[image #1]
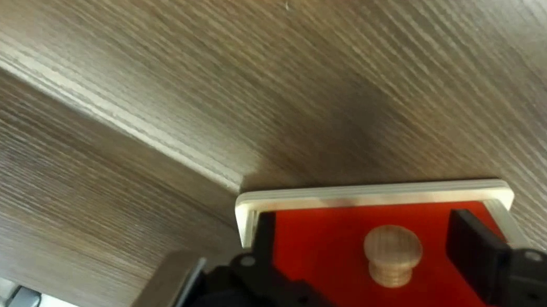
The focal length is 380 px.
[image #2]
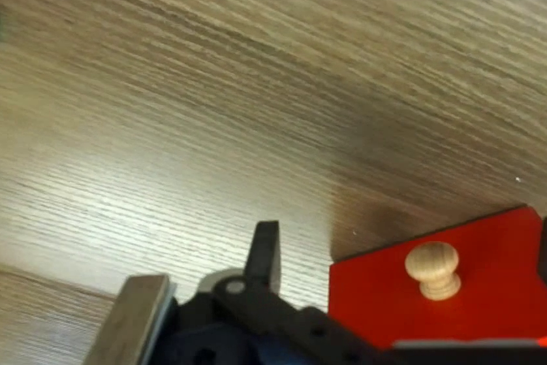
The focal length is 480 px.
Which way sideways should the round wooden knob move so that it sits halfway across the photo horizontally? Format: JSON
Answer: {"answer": "left"}
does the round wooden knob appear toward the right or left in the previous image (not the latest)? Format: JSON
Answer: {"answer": "right"}
